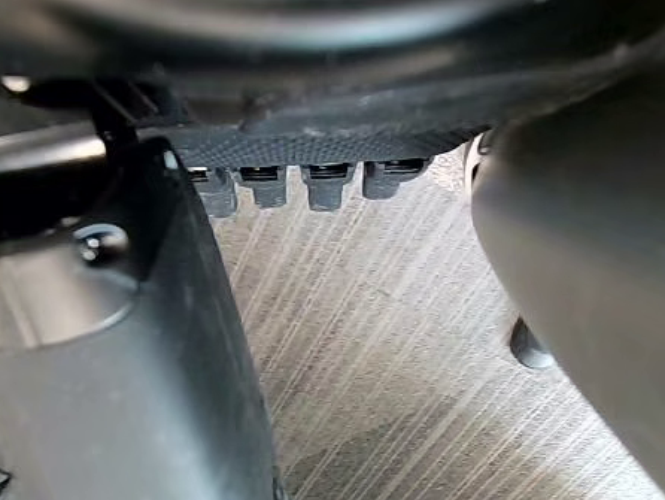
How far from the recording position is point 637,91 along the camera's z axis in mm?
104

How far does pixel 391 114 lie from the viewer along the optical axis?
0.06 m

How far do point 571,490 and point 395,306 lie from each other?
38.6 centimetres

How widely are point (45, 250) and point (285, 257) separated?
59.5 cm

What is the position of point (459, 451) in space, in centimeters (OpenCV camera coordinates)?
(19.3, 30.6, 67.6)

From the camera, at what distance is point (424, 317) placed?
2.062ft

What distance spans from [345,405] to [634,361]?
0.62 meters

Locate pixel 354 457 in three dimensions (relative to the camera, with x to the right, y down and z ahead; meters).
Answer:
(0.036, 0.334, 0.703)

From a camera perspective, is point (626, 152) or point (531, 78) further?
point (626, 152)

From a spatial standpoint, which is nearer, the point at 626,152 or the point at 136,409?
the point at 136,409

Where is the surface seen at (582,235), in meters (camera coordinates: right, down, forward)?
(0.055, -0.003, 0.106)

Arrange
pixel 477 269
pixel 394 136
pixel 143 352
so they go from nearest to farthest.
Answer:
pixel 143 352 < pixel 394 136 < pixel 477 269

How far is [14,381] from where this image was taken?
39 millimetres

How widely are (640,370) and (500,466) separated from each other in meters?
0.68

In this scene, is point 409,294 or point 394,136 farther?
point 409,294

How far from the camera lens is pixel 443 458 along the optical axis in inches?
26.92

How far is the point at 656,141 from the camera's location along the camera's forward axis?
0.321 feet

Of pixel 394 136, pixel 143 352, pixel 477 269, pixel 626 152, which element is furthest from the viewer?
pixel 477 269

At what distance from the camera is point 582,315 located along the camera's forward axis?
108mm

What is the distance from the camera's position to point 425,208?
1.942 ft

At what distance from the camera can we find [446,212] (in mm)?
590

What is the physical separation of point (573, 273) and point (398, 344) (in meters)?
0.55

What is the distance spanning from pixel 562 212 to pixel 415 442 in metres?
0.65
